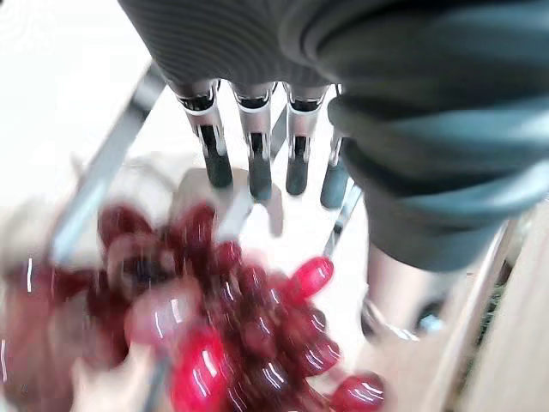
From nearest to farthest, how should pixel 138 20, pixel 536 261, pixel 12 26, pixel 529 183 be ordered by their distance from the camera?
pixel 529 183, pixel 138 20, pixel 12 26, pixel 536 261

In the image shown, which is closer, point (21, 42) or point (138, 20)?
point (138, 20)

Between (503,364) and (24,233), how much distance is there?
0.755ft

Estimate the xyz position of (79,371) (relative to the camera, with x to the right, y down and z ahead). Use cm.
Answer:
(-6.7, 5.0, 9.0)

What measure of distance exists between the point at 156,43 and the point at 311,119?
62mm

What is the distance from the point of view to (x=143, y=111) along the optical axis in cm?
12.0

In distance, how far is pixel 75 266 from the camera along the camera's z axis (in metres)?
0.106

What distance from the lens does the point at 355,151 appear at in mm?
57

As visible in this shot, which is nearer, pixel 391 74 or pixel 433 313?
pixel 391 74

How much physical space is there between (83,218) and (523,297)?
220mm

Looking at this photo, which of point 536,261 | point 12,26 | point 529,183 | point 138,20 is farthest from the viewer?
point 536,261

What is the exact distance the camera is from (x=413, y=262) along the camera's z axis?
61mm

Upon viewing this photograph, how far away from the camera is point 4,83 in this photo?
9.7 centimetres

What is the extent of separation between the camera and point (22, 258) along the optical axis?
0.333ft

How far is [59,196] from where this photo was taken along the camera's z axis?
10.7cm

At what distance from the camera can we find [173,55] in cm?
6.7

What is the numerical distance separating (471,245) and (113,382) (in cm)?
14.5

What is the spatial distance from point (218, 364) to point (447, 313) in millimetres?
137

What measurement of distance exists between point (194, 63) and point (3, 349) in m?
0.111

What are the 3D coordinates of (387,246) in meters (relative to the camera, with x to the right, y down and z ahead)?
(0.025, 0.006, 0.062)

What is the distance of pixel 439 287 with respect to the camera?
65 millimetres

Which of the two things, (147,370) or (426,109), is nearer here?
(426,109)

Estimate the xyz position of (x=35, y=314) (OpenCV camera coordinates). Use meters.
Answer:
(-0.084, 0.032, 0.093)
